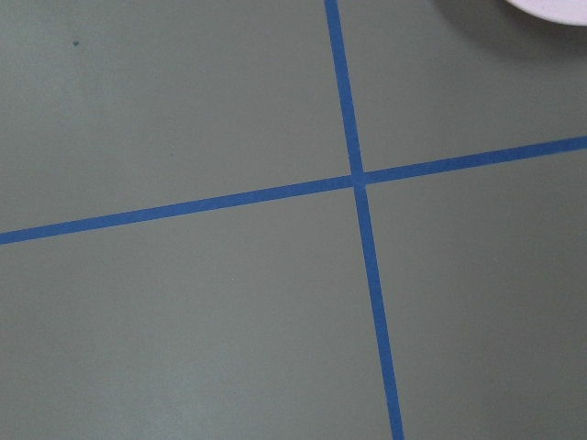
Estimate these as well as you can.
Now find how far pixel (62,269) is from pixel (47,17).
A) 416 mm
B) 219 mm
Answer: B
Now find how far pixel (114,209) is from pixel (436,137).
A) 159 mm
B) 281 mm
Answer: B
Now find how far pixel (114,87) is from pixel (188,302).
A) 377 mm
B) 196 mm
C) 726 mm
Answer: B
